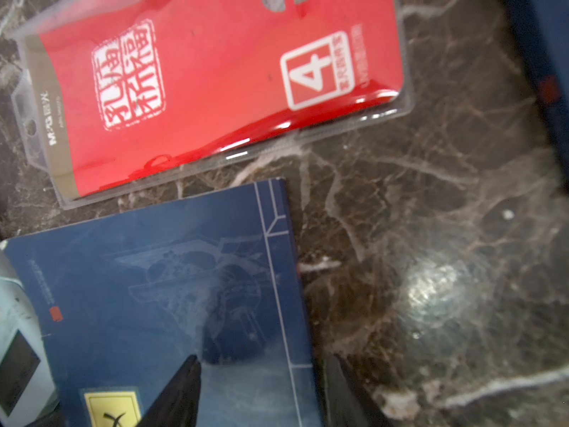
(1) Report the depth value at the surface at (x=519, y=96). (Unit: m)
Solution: It's roughly 0.080 m from the lens.
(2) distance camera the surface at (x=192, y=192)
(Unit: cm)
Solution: Roughly 10.5 cm from the viewpoint.
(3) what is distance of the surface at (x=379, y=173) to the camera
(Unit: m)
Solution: I'd say 0.089 m.
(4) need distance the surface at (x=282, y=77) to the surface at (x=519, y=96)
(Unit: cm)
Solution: Just about 7.2 cm.
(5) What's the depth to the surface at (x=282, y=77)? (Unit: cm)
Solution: I'd estimate 8.4 cm.
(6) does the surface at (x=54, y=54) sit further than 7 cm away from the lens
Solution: Yes
